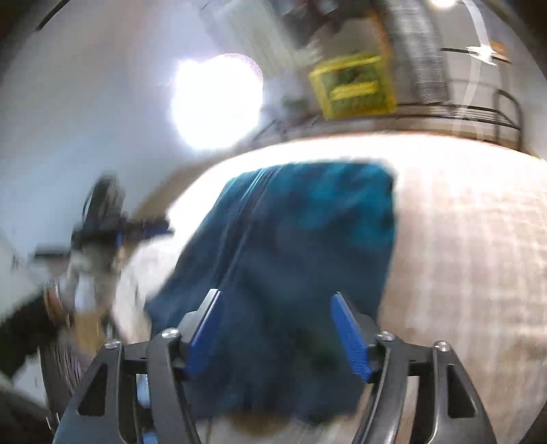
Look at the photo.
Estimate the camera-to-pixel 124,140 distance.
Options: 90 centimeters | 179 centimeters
179 centimeters
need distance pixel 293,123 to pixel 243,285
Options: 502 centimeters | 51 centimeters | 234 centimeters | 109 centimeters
109 centimeters
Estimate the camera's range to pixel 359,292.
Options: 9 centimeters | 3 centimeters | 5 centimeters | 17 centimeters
17 centimeters
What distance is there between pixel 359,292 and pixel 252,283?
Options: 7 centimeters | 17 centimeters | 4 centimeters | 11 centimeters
11 centimeters
